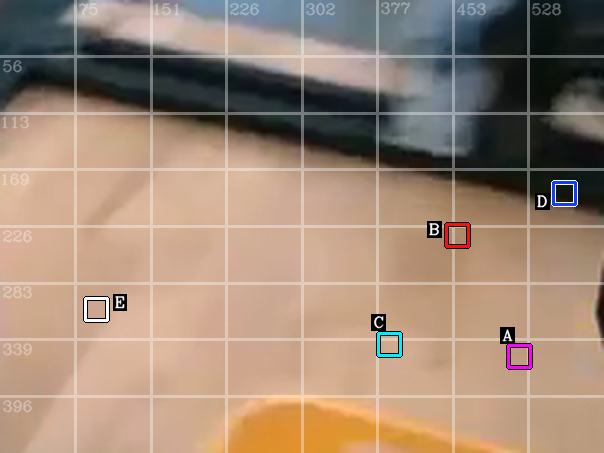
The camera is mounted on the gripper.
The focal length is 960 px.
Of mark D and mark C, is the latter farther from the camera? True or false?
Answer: false
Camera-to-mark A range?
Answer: about 55.1 centimeters
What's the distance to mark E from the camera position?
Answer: about 53.1 centimeters
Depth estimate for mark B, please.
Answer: about 63.6 centimeters
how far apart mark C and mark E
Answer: about 16.3 centimeters
